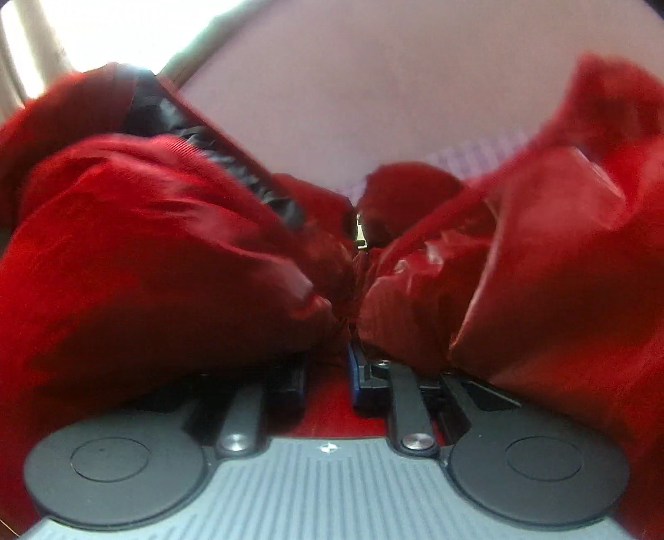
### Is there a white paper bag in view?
nope

